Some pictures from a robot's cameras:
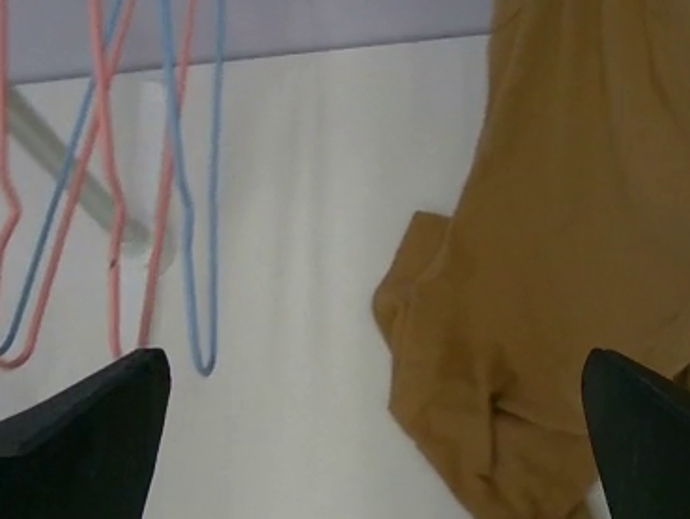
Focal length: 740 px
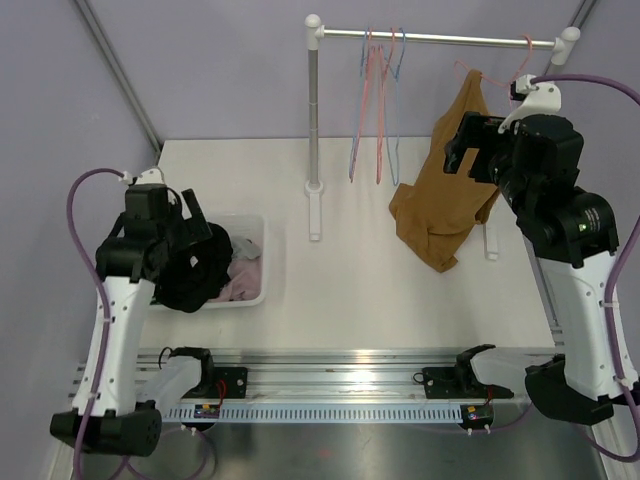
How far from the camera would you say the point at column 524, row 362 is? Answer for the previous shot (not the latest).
56.2 centimeters
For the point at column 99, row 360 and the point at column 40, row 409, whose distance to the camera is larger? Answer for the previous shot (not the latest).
the point at column 99, row 360
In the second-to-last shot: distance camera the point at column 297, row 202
69.8 centimeters
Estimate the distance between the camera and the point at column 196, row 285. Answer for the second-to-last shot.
68.1 centimeters
